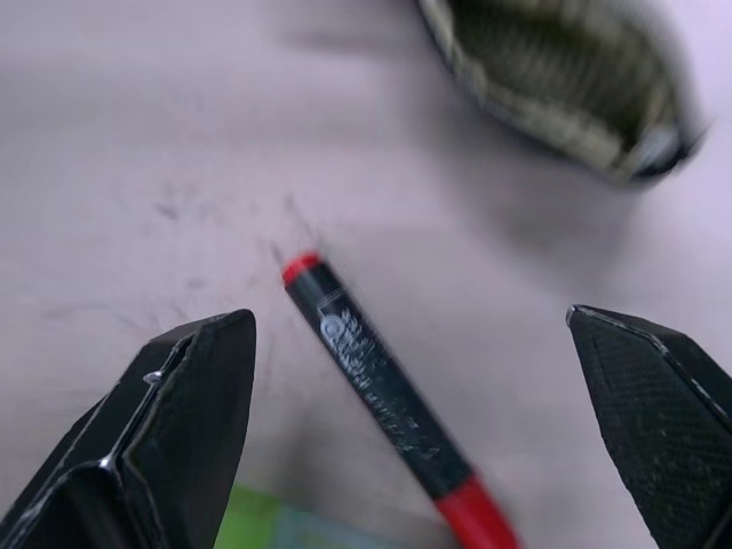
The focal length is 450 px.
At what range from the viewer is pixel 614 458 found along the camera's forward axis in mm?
83

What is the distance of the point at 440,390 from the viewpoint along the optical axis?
0.493 ft

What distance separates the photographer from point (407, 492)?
0.454ft

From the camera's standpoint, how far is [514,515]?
0.454 feet

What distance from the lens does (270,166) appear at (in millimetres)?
171

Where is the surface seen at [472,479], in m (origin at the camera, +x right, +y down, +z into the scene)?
(0.035, 0.063, 0.138)

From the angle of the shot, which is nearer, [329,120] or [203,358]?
[203,358]

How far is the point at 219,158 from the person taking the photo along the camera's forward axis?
0.550ft

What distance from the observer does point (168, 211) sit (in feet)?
0.514

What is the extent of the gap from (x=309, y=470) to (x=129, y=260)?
0.088m

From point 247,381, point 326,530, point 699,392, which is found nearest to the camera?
point 699,392

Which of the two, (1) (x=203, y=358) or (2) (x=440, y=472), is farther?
(2) (x=440, y=472)

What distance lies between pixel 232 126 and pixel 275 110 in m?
0.018

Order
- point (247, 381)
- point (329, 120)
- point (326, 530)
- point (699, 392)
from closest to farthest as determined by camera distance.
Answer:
point (699, 392), point (247, 381), point (326, 530), point (329, 120)

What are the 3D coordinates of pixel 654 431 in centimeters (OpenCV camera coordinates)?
(4.7, 2.5, 7.1)

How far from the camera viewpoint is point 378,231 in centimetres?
17.0

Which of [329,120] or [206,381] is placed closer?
[206,381]

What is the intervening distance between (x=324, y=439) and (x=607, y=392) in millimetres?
84

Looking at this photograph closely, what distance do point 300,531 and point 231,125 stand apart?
0.142 metres

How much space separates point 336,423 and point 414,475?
0.095ft

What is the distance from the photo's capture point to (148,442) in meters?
0.058

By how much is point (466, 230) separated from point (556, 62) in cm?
8.6

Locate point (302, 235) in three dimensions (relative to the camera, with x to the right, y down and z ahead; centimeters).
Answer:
(-2.1, -1.4, 16.4)
